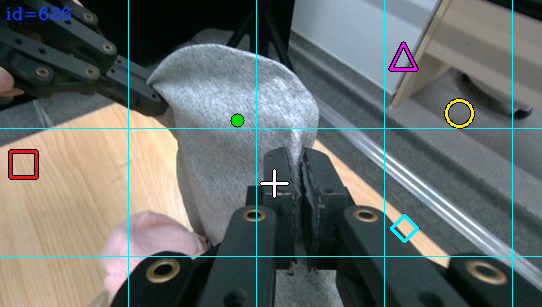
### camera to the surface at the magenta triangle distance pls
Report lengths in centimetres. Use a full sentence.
The surface at the magenta triangle appears at a camera distance of 124.3 cm.

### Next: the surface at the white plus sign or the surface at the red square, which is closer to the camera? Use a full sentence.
For the surface at the white plus sign versus the surface at the red square, closer to the camera is the surface at the white plus sign.

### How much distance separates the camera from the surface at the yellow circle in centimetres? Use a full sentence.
The camera's distance to the surface at the yellow circle comes out to 140.4 cm.

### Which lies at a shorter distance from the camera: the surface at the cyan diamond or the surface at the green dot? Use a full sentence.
Between the surface at the cyan diamond and the surface at the green dot, the one closer to the camera is the surface at the green dot.

